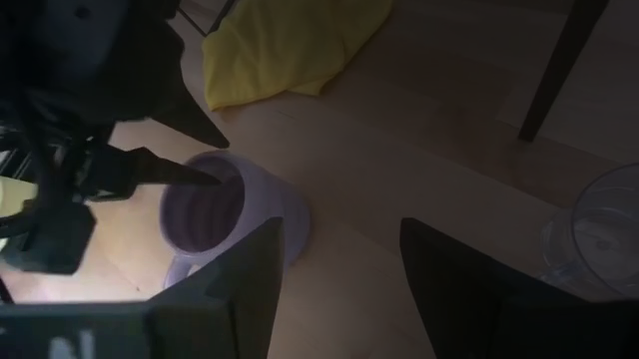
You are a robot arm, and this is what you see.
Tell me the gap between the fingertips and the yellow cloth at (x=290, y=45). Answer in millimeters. Approximately 299 millimetres.
